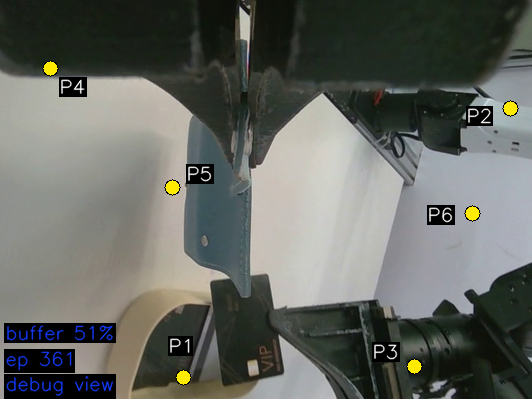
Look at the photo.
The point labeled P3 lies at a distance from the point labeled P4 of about 0.348 meters.
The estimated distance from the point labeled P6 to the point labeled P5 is 0.709 meters.
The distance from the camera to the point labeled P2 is 0.482 meters.
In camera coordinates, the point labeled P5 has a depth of 0.310 meters.
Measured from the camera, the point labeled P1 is 0.351 meters away.
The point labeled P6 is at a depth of 0.791 meters.
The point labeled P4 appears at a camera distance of 0.031 meters.
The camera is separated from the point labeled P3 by 0.309 meters.
